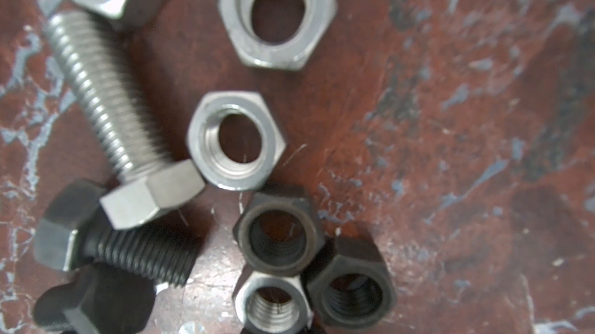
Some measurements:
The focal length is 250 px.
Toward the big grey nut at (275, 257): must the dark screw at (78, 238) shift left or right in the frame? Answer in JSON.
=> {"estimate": "right"}
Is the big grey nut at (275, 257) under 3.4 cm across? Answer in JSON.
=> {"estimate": true}
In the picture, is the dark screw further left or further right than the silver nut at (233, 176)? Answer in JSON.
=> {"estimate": "left"}
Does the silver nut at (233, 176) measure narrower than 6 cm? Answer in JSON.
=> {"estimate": true}
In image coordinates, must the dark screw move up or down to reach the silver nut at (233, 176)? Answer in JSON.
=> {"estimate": "up"}
